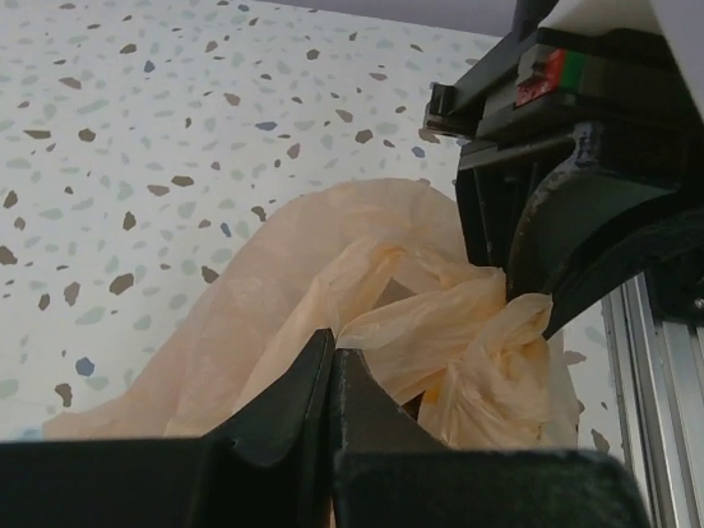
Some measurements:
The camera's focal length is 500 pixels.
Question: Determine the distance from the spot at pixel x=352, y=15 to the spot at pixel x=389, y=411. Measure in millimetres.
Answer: 620 mm.

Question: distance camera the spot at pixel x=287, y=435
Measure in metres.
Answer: 0.076 m.

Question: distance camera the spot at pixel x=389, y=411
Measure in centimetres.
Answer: 8.8 cm.

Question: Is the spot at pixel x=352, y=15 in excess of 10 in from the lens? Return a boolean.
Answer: True

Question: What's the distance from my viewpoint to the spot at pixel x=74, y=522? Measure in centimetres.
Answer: 3.1 cm.

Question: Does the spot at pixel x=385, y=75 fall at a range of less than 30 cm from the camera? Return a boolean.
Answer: False

